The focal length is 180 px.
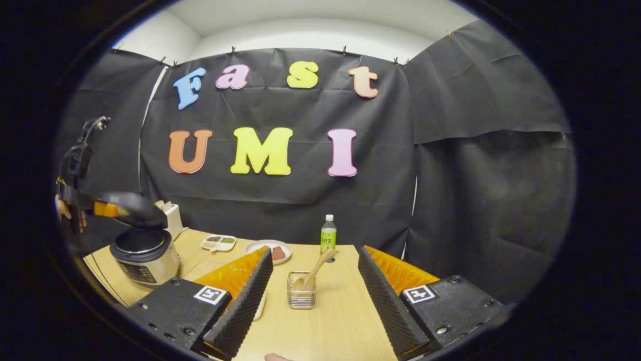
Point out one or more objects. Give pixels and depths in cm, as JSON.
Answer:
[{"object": "chopstick holder", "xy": [301, 298], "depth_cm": 35.6}, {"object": "wooden spoon", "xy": [315, 269], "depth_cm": 41.3}]

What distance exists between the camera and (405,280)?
8.4 centimetres

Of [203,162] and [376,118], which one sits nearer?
[203,162]

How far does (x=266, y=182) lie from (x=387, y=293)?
94.7cm

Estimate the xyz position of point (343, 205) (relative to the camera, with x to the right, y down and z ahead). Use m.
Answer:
(0.130, 0.159, 0.970)

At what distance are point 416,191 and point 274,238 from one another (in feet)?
2.984

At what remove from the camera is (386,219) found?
3.153ft

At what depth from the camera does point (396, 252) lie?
0.968 metres

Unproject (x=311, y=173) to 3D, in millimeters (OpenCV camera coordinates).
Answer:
(-48, -46, 968)

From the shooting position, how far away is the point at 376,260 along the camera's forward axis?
11.6 cm

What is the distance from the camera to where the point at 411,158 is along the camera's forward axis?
95.8cm

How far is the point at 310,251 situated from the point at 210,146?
85.6 cm

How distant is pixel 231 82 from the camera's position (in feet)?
2.836

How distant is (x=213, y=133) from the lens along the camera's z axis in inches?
33.97

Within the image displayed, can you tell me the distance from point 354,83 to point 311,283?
123.7cm

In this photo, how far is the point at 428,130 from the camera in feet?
2.708

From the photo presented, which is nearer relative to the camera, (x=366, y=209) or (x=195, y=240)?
(x=195, y=240)

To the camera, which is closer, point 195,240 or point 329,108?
point 195,240
